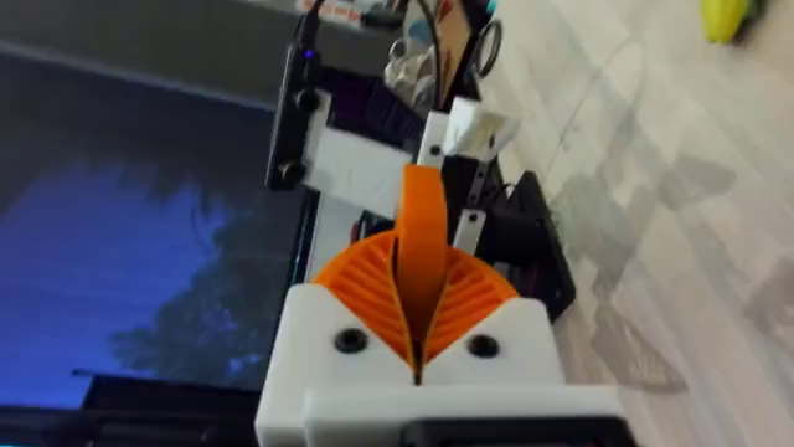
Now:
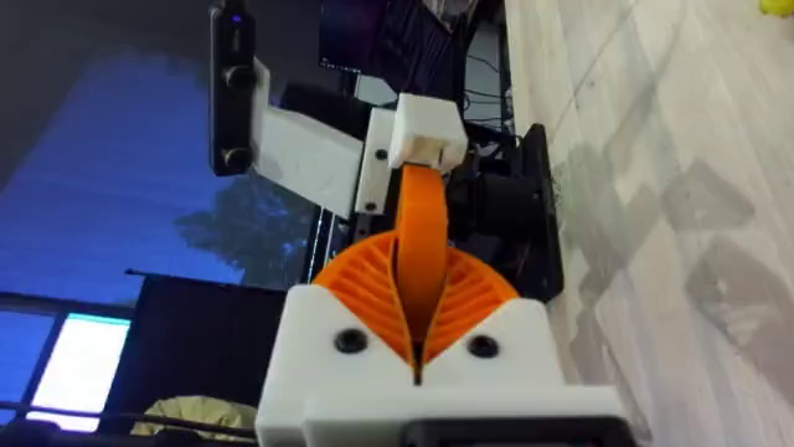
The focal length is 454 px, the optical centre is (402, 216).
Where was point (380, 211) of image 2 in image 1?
hidden
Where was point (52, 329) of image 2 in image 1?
out of view
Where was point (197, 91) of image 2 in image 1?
[160, 193]
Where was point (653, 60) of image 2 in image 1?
[628, 97]
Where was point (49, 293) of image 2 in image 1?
out of view
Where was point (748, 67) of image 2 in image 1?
[707, 82]
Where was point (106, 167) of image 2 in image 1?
[53, 268]
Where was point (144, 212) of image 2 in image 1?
[91, 315]
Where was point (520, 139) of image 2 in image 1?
[513, 186]
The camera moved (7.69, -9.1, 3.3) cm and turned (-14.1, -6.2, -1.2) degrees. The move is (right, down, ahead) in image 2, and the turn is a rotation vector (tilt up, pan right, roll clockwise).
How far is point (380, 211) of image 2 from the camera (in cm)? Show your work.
In image 1: hidden, so can't triangulate
Estimated depth ≈ 30.6 cm
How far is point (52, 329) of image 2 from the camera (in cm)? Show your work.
In image 1: out of view, so can't triangulate
Estimated depth ≈ 206.1 cm
